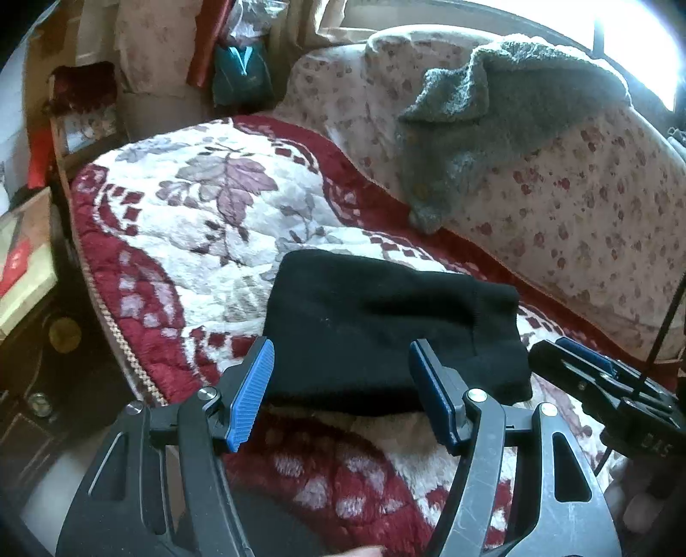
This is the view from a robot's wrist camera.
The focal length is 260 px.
I'd like the distance from the camera to the spot at pixel (x=139, y=381). (Unit: cm)
19.4 centimetres

Check whether the distance from the camera to the spot at pixel (x=358, y=423) is below 34 centimetres.
yes

I'd like to know which is nearer the camera: the spot at pixel (x=256, y=287) or the spot at pixel (x=461, y=106).
the spot at pixel (x=256, y=287)

